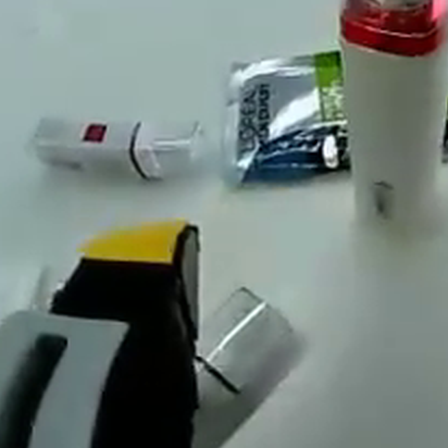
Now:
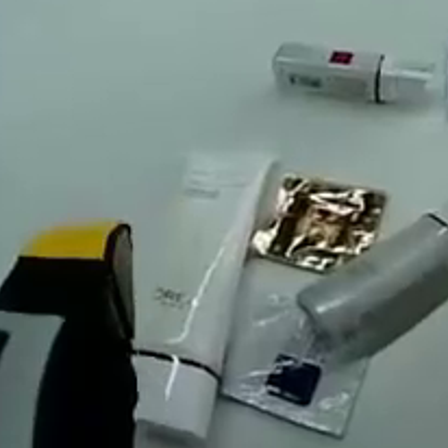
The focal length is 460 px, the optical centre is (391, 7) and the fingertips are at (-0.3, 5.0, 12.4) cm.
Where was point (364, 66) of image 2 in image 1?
[116, 142]
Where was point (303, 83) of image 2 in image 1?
[66, 167]
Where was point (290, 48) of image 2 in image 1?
[47, 127]
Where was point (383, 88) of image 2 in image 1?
[145, 164]
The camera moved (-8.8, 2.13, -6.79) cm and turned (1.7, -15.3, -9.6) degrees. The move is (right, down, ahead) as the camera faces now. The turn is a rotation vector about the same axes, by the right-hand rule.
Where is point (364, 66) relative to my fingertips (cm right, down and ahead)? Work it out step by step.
Match in image 1: (116, 142)
Lens distortion: too large to triangulate
Depth ≈ 33.0 cm
Right of the camera = (x - centre x) × depth / focal length = (364 - 391) × 33.0 / 460 = -1.9 cm
Down from the camera = (y - centre y) × depth / focal length = (66 - 7) × 33.0 / 460 = 4.2 cm
From the fingertips = (right, down, depth) - fingertips = (-1.9, 4.2, 33.0) - (-0.3, 5.0, 12.4) = (-1.6, -0.8, 20.6) cm
Would the fingertips close on that exact spot? no
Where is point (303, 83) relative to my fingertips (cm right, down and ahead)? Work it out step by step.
Match in image 1: (66, 167)
Lens distortion: too large to triangulate
Depth ≈ 33.9 cm
Right of the camera ≈ -6.6 cm
Down from the camera ≈ 5.7 cm
From the fingertips = (right, down, depth) - fingertips = (-6.6, 5.7, 33.9) - (-0.3, 5.0, 12.4) = (-6.3, 0.7, 21.5) cm
Would the fingertips close on that exact spot? no
